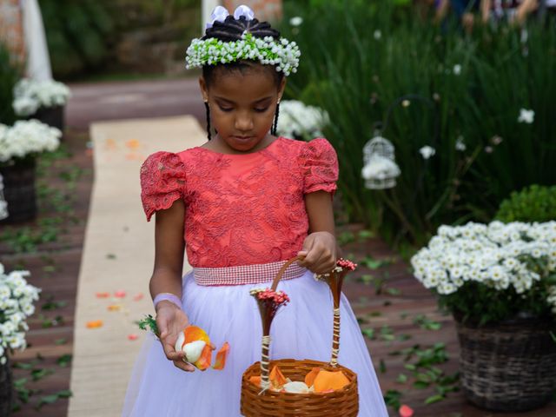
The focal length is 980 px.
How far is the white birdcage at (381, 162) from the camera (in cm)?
569.5
